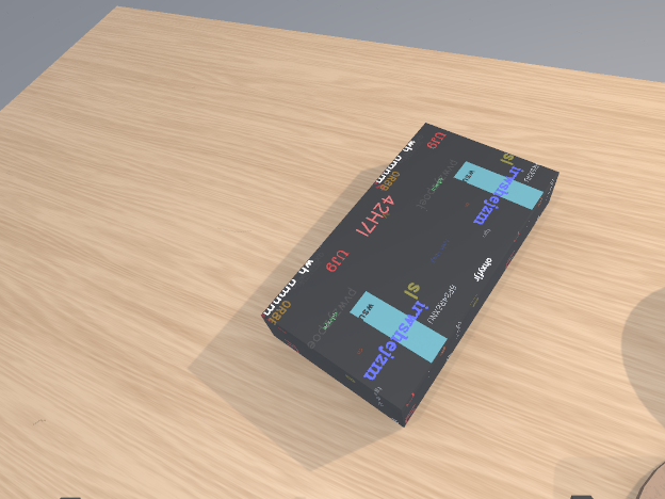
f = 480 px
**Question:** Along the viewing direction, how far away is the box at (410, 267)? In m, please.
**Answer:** 0.218 meters.

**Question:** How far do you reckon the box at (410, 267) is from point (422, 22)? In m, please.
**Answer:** 1.359 meters.

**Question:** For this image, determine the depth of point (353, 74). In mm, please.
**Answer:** 342 millimeters.

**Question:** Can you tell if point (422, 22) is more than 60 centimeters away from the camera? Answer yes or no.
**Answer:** Yes.

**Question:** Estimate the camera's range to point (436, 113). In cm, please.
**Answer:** 30.7 centimeters.

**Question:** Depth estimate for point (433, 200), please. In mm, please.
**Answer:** 237 millimeters.

